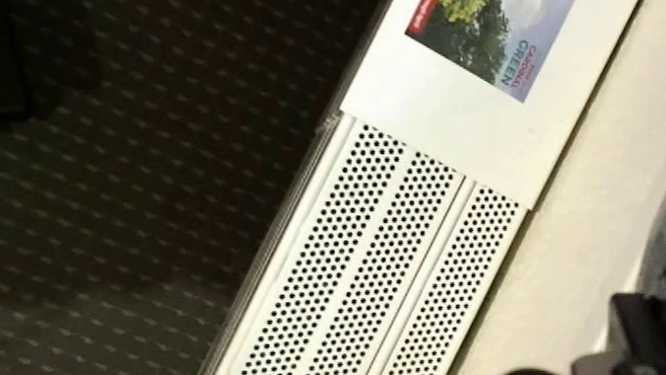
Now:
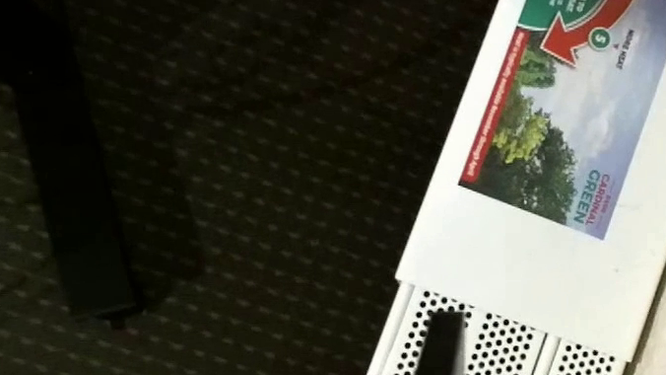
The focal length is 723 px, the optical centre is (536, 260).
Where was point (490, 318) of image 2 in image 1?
[418, 156]
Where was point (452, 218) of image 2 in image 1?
[396, 63]
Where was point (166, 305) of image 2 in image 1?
[56, 114]
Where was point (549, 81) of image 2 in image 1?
out of view
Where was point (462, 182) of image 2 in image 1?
[408, 32]
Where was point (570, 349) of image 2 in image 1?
[483, 192]
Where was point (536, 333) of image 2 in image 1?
[456, 174]
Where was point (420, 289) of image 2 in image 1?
[360, 122]
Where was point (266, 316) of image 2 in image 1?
[166, 140]
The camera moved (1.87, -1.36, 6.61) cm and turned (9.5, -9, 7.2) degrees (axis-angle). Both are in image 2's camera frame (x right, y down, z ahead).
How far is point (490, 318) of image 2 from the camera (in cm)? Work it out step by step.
In image 1: (418, 156)
Lens distortion: small
Corrected for the turn = (418, 156) rotated by (-9.5, 9, -7.2) degrees = (529, 285)
Shift in x = 529 − 490 = 39 px
Pixels from centre = 529 − 536 = -7 px
Depth = (focal length × move right − pixels from centre × move ahead) / shift = (723 × 1.87 − (-7) × 6.61) / 39 = (1352.01 − (-46.27)) / 39 = 1398.28 / 39 = 35.9 cm
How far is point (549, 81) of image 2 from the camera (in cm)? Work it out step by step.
In image 1: out of view, so can't triangulate
Estimated depth ≈ 36.1 cm
